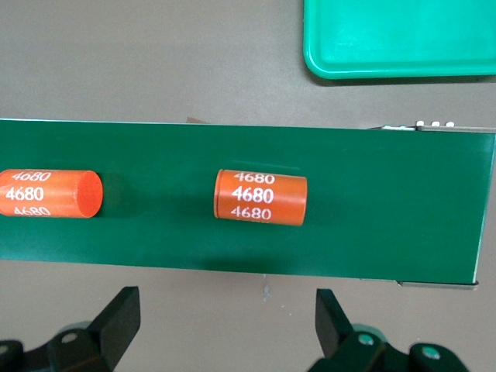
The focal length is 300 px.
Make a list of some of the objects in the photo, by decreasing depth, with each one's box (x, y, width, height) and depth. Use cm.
- green plastic tray: [304, 0, 192, 79], 33.5 cm
- green plastic tray: [0, 121, 495, 163], 29.1 cm
- orange cylinder: [0, 170, 103, 48], 26.6 cm
- orange cylinder: [214, 170, 93, 56], 25.5 cm

